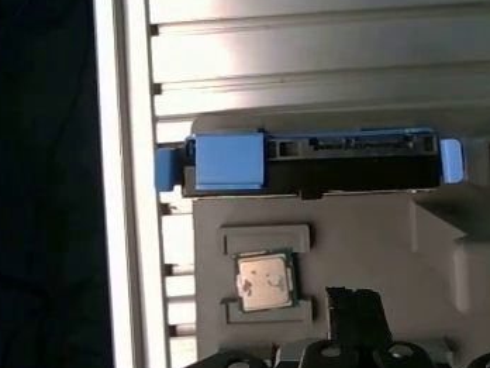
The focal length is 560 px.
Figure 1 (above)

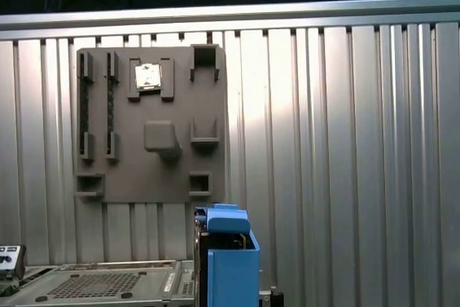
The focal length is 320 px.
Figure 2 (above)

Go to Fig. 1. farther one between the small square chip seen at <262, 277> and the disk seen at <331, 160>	The small square chip.
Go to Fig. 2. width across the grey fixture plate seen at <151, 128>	20.1 cm.
